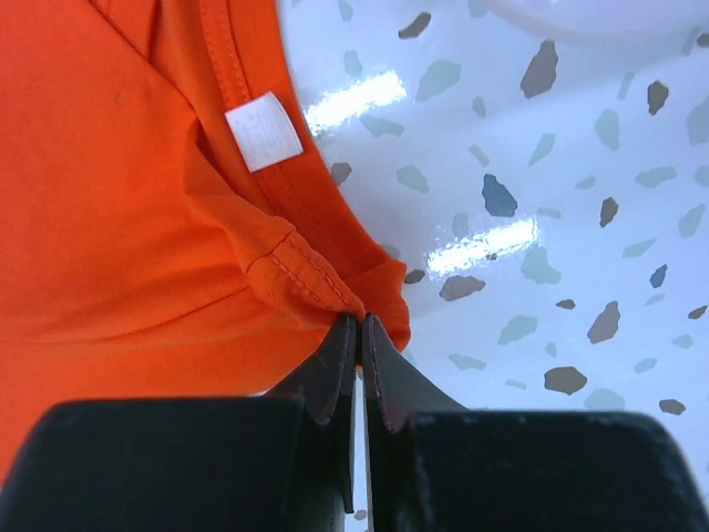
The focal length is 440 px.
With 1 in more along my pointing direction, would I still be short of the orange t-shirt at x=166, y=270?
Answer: yep
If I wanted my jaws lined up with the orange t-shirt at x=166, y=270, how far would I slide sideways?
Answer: It comes to 87 mm left.
